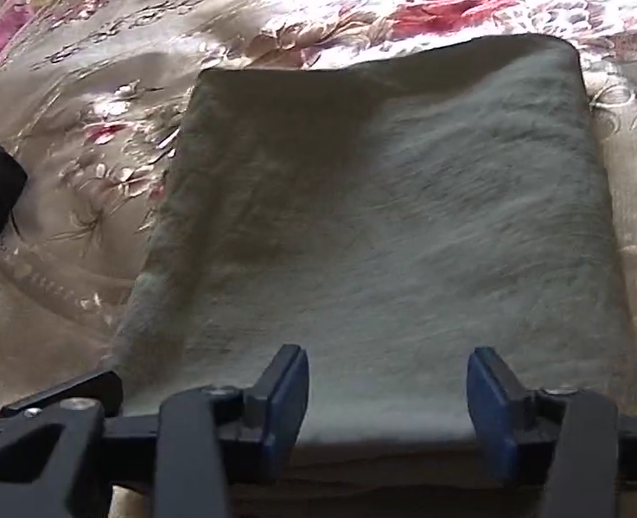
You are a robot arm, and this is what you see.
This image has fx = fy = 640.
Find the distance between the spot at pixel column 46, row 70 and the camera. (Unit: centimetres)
62.3cm.
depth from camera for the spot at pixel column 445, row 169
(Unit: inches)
It's about 10.1in away.
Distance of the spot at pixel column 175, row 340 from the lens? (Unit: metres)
Its depth is about 0.235m.
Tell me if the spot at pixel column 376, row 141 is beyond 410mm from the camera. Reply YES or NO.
NO
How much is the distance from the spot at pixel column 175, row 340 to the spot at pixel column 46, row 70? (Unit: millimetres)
Just about 509mm.
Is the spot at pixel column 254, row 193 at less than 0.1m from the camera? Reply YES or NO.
NO
